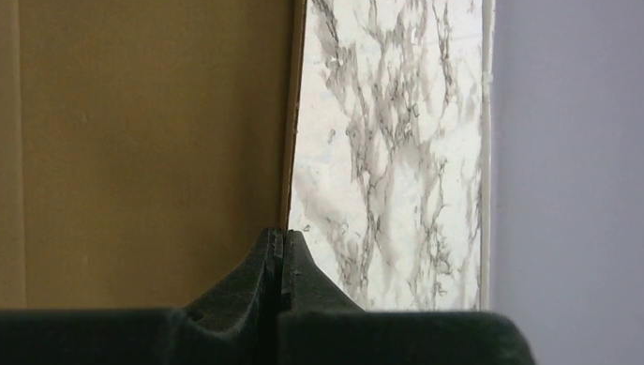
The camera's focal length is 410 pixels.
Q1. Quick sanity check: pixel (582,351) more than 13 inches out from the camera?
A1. Yes

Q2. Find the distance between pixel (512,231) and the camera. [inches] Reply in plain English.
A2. Somewhere near 22.3 inches.

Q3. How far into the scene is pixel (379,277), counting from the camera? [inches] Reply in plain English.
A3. 16.4 inches from the camera.

